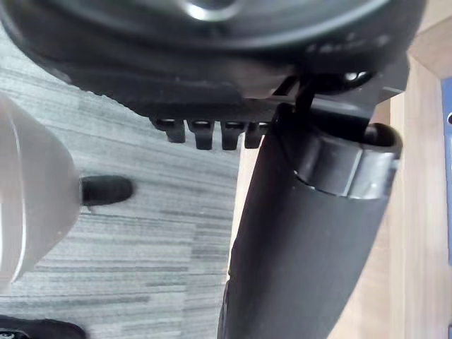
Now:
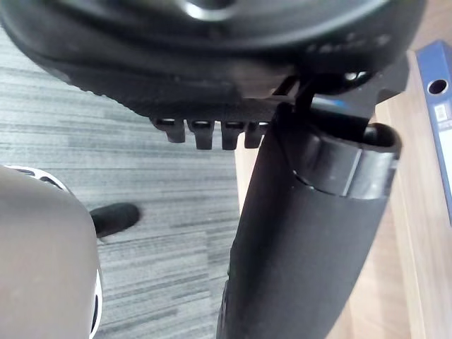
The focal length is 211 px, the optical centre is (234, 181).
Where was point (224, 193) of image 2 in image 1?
[222, 191]
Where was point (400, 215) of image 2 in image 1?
[398, 238]
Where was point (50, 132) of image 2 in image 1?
[62, 91]
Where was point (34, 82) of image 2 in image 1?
hidden
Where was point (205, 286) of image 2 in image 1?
[183, 280]
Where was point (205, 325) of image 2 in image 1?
[173, 320]
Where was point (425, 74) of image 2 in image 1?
[447, 104]
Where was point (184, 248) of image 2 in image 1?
[170, 236]
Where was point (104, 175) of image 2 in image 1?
[105, 145]
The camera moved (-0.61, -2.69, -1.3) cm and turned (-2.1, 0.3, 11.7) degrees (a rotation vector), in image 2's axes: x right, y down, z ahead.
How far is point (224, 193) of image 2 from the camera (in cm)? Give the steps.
Match in image 1: (222, 191)
Lens distortion: small
Corrected for the turn = (222, 191) rotated by (2.1, -0.3, -11.7) degrees = (222, 186)
Shift in y = 186 - 193 = -7 px, too small to triangulate
Depth ~ 67.9 cm
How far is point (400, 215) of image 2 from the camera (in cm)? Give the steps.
Match in image 1: (398, 238)
Lens distortion: small
Corrected for the turn = (398, 238) rotated by (2.1, -0.3, -11.7) degrees = (402, 196)
Shift in y = 196 - 215 = -19 px
Pixels from centre = 196 - 181 = 15 px
Depth = (focal length * move down - pixels from centre * move ahead) / shift = (211 * (-2.69) - 15 * (-1.3)) / (-19) = (-567.59 - (-19.5)) / (-19) = -548.09 / (-19) = 28.8 cm
